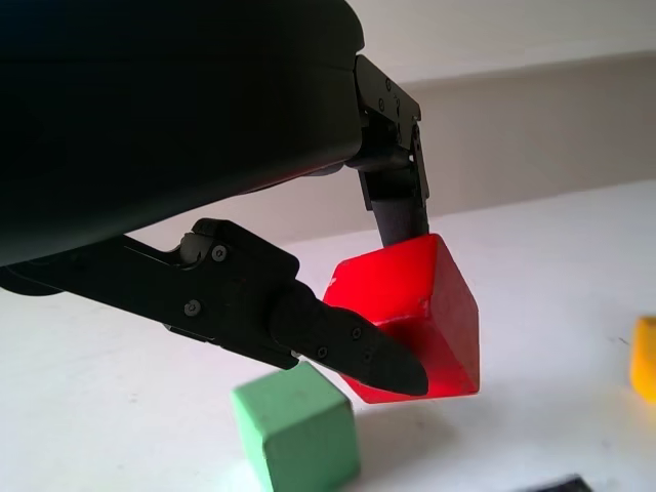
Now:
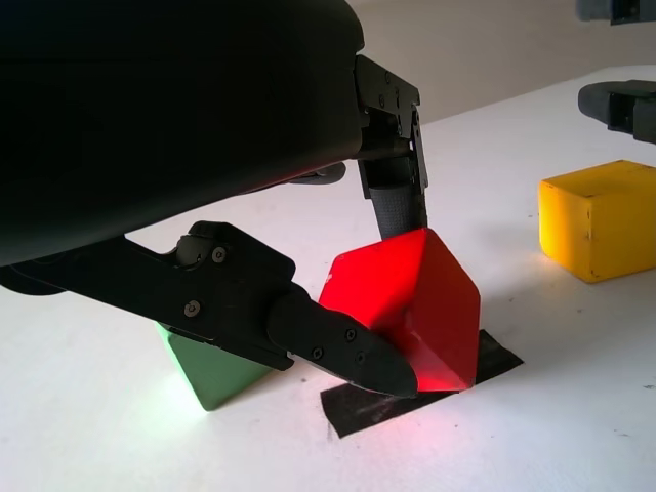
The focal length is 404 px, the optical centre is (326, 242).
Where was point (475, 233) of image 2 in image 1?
[542, 350]
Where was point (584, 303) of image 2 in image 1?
out of view
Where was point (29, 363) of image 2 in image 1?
[90, 427]
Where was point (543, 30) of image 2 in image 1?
[595, 136]
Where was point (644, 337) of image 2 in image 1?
out of view
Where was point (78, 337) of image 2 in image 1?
[138, 405]
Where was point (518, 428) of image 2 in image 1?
out of view
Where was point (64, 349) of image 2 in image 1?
[124, 416]
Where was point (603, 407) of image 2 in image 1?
out of view
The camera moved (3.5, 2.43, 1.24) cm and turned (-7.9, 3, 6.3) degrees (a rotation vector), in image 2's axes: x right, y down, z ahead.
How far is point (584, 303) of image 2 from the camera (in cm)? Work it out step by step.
In image 1: out of view, so can't triangulate
Depth ≈ 18.0 cm
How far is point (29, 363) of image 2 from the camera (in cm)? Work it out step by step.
In image 1: (90, 427)
Lens distortion: small
Without the rotation = (90, 427) rotated by (7.9, -3, -6.3) degrees = (94, 392)
Parallax in x = 94 - 29 = 65 px
Pixels from centre = 94 - 326 = -232 px
Depth = (focal length * move right - pixels from centre * move ahead) / parallax = (404 * 3.5 - (-232) * 1.24) / 65 = (1414 - (-287.68)) / 65 = 1701.68 / 65 = 26.2 cm
